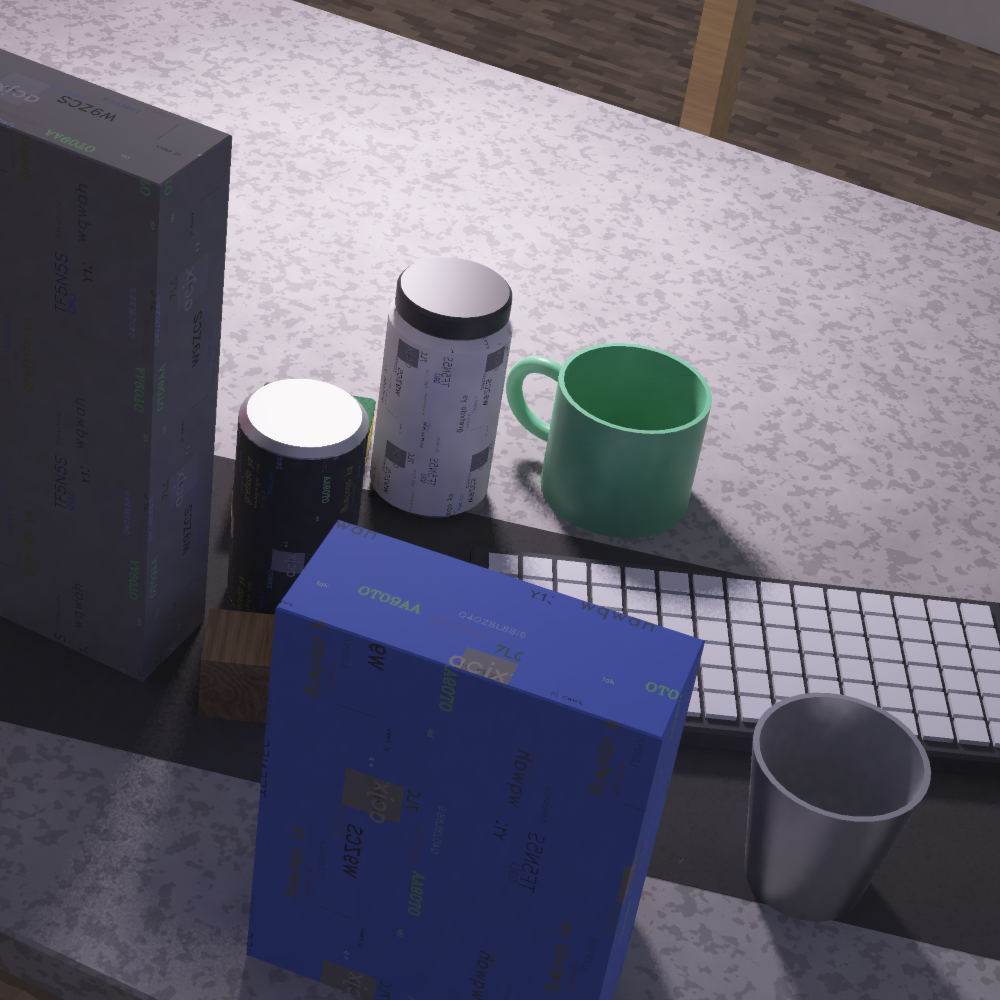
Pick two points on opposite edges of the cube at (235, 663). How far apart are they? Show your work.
Actual size ≈ 5.5 cm
Edges: (231, 719), (240, 611)
Apparent size = √((240 - 231)² + (719 - 611)²) = 108 px
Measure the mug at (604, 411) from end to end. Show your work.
Actual size ≈ 11.2 cm
Edges: (578, 526), (620, 343)
Apparent size = √((620 - 578)² + (526 - 343)²) = 188 px
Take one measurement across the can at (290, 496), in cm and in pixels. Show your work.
Actual size ≈ 6.5 cm
Edges: (233, 493), (360, 501)
Apparent size = √((360 - 233)² + (501 - 493)²) = 127 px
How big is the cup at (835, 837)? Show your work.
Actual size ≈ 10.6 cm
Edges: (830, 919), (845, 695)
Apparent size = √((845 - 830)² + (919 - 695)²) = 225 px
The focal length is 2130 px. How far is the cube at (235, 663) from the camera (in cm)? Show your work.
Distance from the camera = focal length · actual size / apparent size = 2130 · 5.5 / 108 = 108.5 cm
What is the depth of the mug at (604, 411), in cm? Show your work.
Distance from the camera = focal length · actual size / apparent size = 2130 · 11.2 / 188 = 126.9 cm
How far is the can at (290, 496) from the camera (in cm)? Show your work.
Distance from the camera = focal length · actual size / apparent size = 2130 · 6.5 / 127 = 109.0 cm
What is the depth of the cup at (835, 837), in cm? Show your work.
Distance from the camera = focal length · actual size / apparent size = 2130 · 10.6 / 225 = 100.3 cm
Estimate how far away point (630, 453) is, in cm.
118.8
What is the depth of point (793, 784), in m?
1.039
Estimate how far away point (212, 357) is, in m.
1.013
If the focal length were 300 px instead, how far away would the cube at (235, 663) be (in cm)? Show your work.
Distance from the camera = focal length · actual size / apparent size = 300 · 5.5 / 108 = 15.3 cm
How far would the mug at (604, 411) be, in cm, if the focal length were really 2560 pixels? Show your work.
Distance from the camera = focal length · actual size / apparent size = 2560 · 11.2 / 188 = 152.5 cm
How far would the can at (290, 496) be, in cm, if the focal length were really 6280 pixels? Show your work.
Distance from the camera = focal length · actual size / apparent size = 6280 · 6.5 / 127 = 321.4 cm
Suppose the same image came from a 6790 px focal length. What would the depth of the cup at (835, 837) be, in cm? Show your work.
Distance from the camera = focal length · actual size / apparent size = 6790 · 10.6 / 225 = 319.9 cm
